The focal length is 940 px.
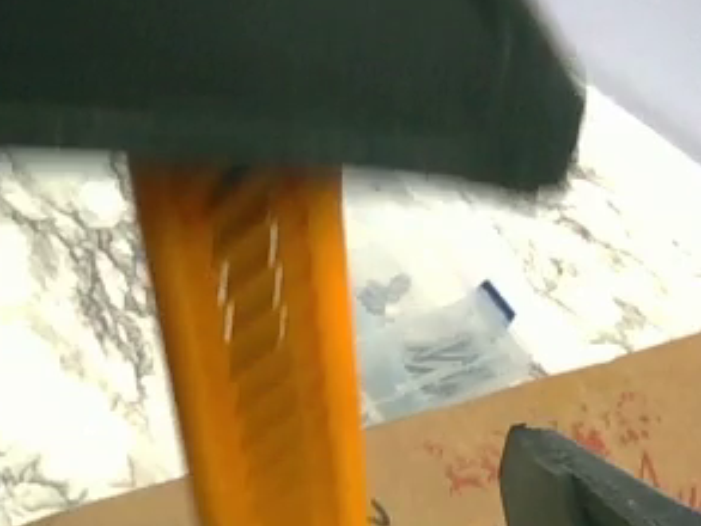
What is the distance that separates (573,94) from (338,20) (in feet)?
0.089

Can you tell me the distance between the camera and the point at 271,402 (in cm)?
10.6

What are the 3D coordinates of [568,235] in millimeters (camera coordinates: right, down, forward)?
(137, -17, 610)

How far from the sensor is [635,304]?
1.917 ft

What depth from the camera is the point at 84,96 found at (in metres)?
0.083

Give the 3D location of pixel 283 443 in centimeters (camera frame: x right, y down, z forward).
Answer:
(-0.8, 2.1, 10.8)

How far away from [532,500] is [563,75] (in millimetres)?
66

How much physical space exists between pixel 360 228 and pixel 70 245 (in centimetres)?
16.9

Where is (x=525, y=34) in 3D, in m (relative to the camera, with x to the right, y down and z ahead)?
(0.017, -0.023, 0.098)

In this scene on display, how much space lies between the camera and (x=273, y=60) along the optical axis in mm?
90

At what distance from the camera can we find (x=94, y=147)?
82 millimetres

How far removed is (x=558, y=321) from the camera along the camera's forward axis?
561 mm

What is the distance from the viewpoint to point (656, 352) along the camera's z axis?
0.389 m

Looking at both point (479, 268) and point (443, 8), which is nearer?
point (443, 8)

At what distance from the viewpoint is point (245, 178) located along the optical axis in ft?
0.325

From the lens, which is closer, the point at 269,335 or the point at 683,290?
the point at 269,335

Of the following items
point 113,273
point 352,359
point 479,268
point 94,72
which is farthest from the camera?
point 479,268

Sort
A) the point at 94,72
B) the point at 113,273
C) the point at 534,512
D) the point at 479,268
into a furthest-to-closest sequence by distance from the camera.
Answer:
the point at 479,268, the point at 113,273, the point at 534,512, the point at 94,72

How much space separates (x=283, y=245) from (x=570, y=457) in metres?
0.052

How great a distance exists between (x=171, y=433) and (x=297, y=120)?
0.383m

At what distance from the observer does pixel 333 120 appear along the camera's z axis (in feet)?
0.306

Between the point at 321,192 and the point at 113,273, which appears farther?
the point at 113,273

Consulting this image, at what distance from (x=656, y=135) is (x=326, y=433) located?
0.641 m
